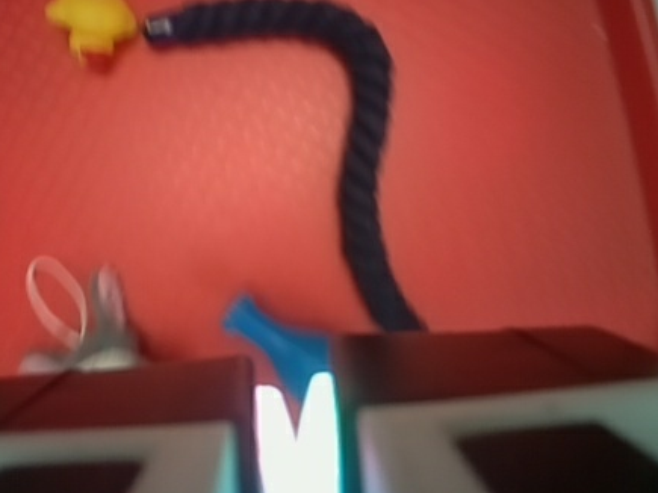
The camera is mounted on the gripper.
As far as I can tell, the tray at (549, 126) is 22.6 centimetres from the camera.
The camera is separated from the duck at (91, 15) by 19.0 centimetres.
Point (230, 74) and the tray at (549, 126) sit about 14.5 centimetres from each other.
Seen from the camera, point (230, 74) lies at a depth of 21.1 centimetres.
